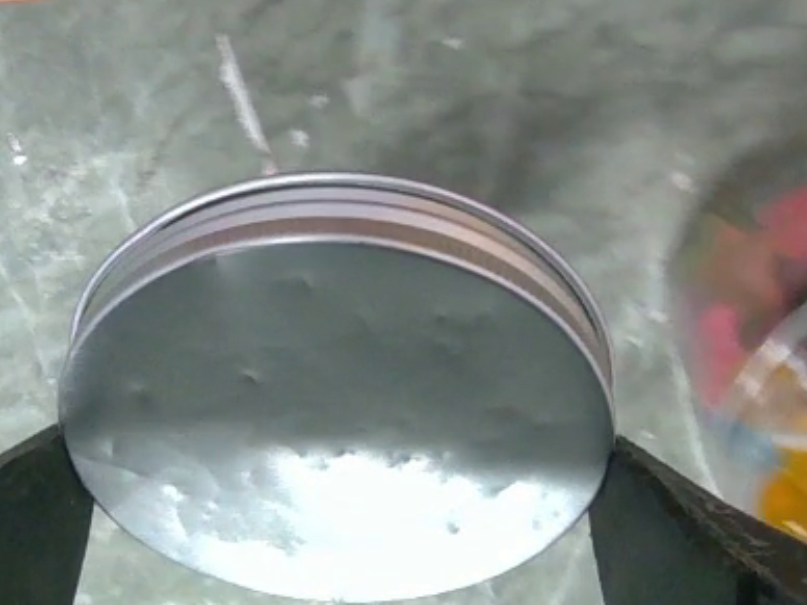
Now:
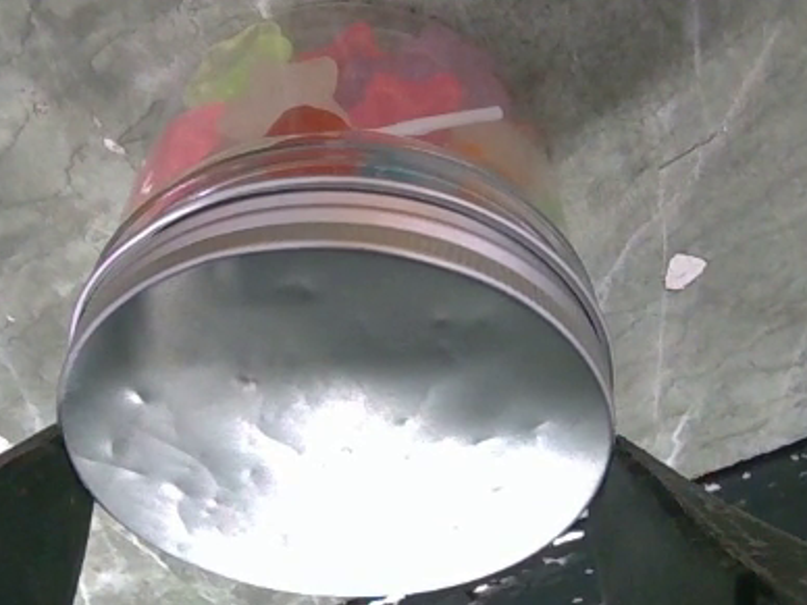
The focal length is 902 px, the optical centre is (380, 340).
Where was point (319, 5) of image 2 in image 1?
out of view
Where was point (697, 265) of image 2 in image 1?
out of view
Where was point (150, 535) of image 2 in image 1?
moved
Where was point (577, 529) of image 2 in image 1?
out of view
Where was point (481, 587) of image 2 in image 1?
out of view
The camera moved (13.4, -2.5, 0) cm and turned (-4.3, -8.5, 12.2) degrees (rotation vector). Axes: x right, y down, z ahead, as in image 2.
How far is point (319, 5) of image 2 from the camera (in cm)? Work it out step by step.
Same point in image 1: out of view, so can't triangulate
Depth ≈ 16.0 cm
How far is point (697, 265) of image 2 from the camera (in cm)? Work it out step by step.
Same point in image 1: out of view, so can't triangulate
Depth ≈ 20.2 cm
